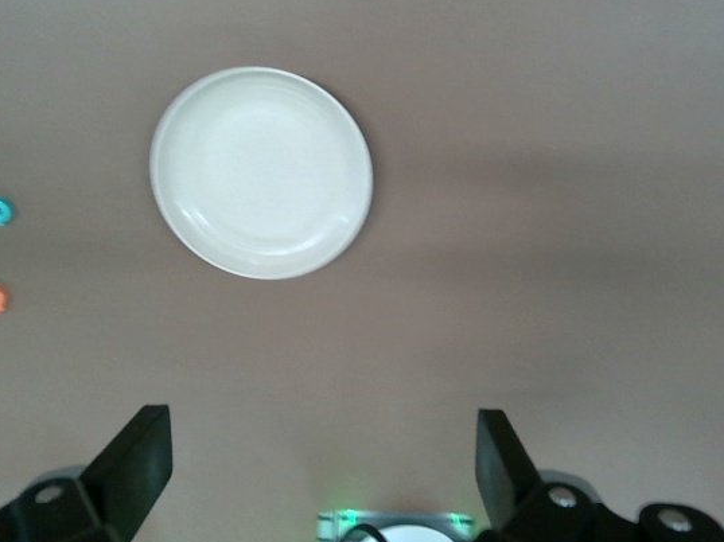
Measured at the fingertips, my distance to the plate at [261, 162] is 359 mm.
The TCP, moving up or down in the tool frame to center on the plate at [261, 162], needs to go 86 mm up.
